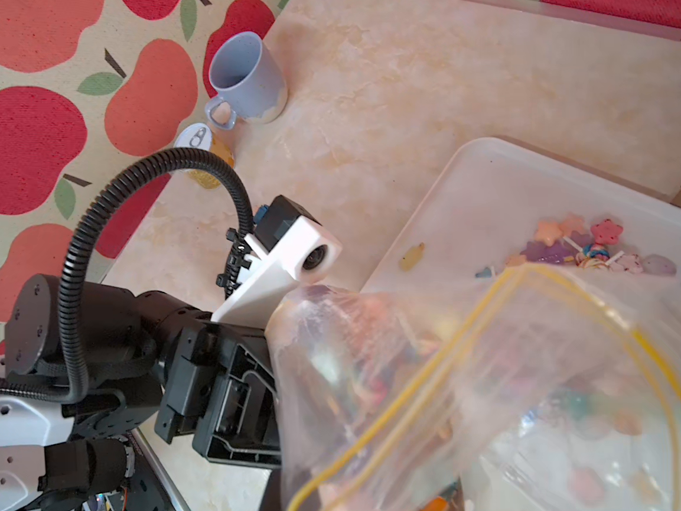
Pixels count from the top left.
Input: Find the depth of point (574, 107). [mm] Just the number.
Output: 469
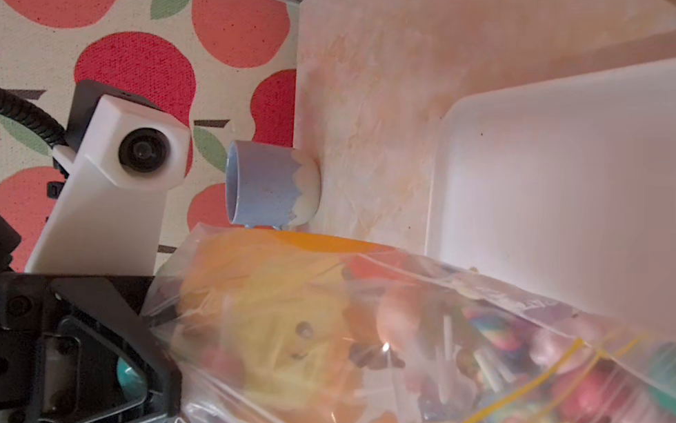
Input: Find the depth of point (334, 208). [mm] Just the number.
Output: 527
